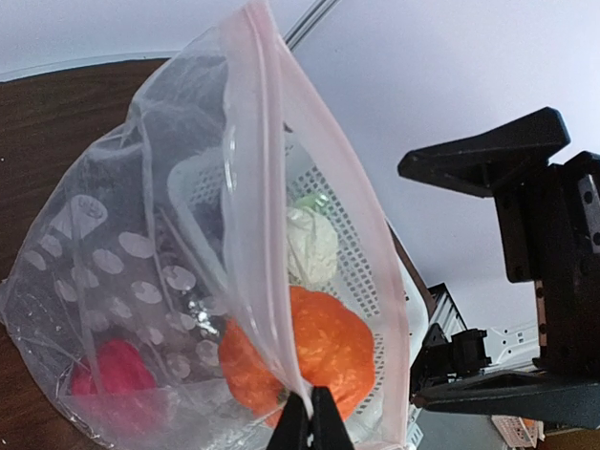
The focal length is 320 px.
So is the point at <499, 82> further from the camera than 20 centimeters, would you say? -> Yes
